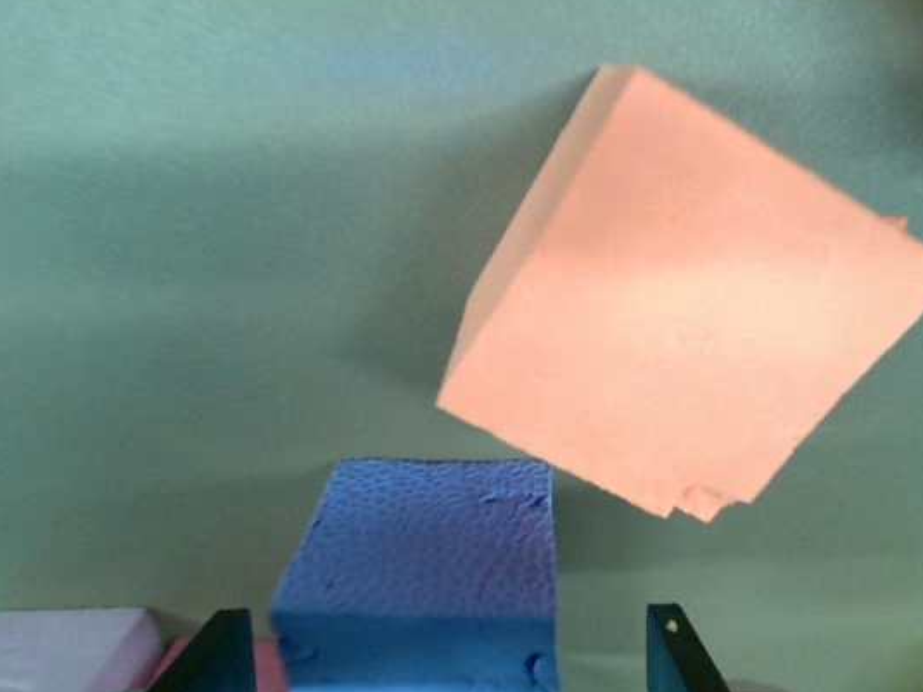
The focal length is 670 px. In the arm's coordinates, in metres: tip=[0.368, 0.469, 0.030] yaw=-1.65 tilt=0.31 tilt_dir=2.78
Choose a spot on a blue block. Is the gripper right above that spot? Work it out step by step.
Blue block: pixel (413, 606)
Spot straight below the gripper: (452, 614)
Gap right in the picture ≈ -0.004 m
Gap up in the picture ≈ 0.023 m
Picture right, in the arm's axes = (cos(yaw), sin(yaw)) = (cos(-1.65), sin(-1.65)) = (-0.079, -0.997)
Picture up, in the arm's axes = (-sin(yaw), cos(yaw)) = (0.997, -0.079)
Move = gap right × picture right + gap up × picture up = -0.004 × (-0.079, -0.997) + 0.023 × (0.997, -0.079) = (0.023, 0.002) m
New position = tip + move = (0.368, 0.469) + (0.023, 0.002) = (0.391, 0.471) m
Length of the move = √(0.023² + 0.002²) = 0.023 m
Lined up (within 0.02 m)? 0.023 ≥ 0.02, so no
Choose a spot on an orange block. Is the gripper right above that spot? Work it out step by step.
Orange block: pixel (683, 298)
Spot straight below the gripper: (452, 614)
Gap right in the picture ≈ 0.042 m
Gap up in the picture ≈ 0.089 m
Picture right, in the arm's axes = (cos(yaw), sin(yaw)) = (cos(-1.65), sin(-1.65)) = (-0.079, -0.997)
Picture up, in the arm's axes = (-sin(yaw), cos(yaw)) = (0.997, -0.079)
Move = gap right × picture right + gap up × picture up = 0.042 × (-0.079, -0.997) + 0.089 × (0.997, -0.079) = (0.085, -0.049) m
New position = tip + move = (0.368, 0.469) + (0.085, -0.049) = (0.453, 0.420) m
Length of the move = √(0.085² + (-0.049)²) = 0.098 m
Lined up (within 0.02 m)? 0.098 ≥ 0.02, so no
